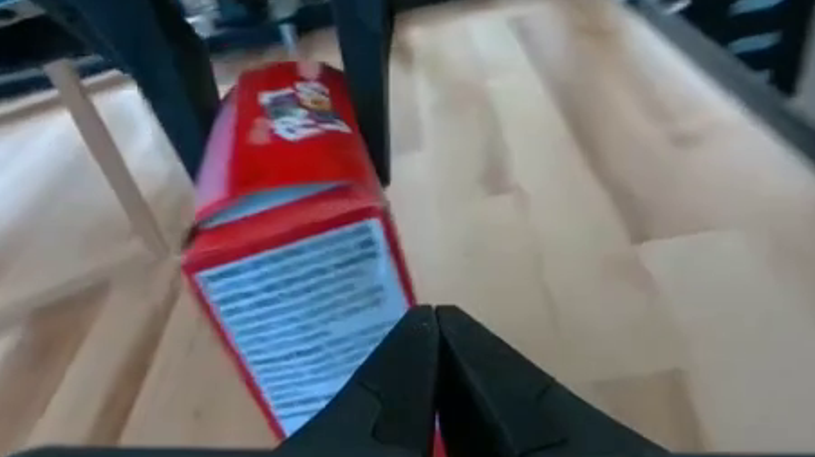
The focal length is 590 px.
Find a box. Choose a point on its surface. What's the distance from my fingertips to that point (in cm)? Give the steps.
Where the fingertips would meet: at (441, 335), depth ≈ 11.0 cm
Box: at (293, 257), depth ≈ 10.7 cm
Forward = object depth − fingertip depth = 10.7 − 11.0 = -0.3 cm
Right of the fingertips ≈ -2.7 cm
Down from the fingertips ≈ -1.5 cm
Straight-line distance = √(forward² + right² + down²) = √((-0.3)² + (-2.7)² + (-1.5)²) = 3.1 cm
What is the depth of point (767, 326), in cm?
20.7
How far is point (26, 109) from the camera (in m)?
0.597
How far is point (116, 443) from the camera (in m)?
0.228
